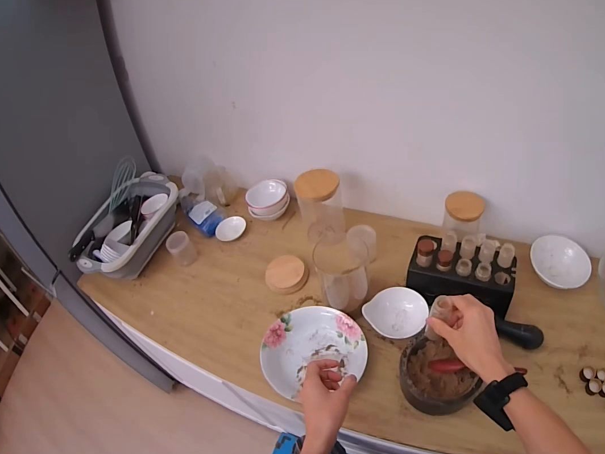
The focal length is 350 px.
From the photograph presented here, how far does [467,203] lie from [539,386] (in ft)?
1.31

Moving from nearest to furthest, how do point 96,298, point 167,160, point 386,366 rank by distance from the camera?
point 386,366 → point 96,298 → point 167,160

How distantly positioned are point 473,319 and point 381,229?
1.482 ft

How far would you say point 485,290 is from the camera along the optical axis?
0.58 metres

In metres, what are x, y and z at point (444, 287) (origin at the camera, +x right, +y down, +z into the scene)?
(0.268, 0.117, 0.622)

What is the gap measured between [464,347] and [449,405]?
136 millimetres

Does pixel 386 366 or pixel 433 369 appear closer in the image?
pixel 433 369

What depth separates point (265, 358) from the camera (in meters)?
0.63

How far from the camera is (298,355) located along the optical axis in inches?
25.17

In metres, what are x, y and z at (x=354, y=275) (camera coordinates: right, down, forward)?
(0.092, 0.087, 0.620)

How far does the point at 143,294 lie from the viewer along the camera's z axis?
848 mm

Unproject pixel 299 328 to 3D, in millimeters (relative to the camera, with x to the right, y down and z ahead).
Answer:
(-11, 197, 670)

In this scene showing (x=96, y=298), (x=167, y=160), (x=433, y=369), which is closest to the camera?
(x=433, y=369)

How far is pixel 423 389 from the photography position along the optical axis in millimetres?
470

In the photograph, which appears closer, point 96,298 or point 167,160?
point 96,298

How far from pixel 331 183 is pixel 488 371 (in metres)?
0.49

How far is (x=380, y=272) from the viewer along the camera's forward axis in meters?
0.76

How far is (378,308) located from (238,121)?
56.4 centimetres

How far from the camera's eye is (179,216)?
1.01m

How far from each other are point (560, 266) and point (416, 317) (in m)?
0.37

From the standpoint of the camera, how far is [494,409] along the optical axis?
348mm

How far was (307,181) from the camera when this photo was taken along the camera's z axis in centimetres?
76.3
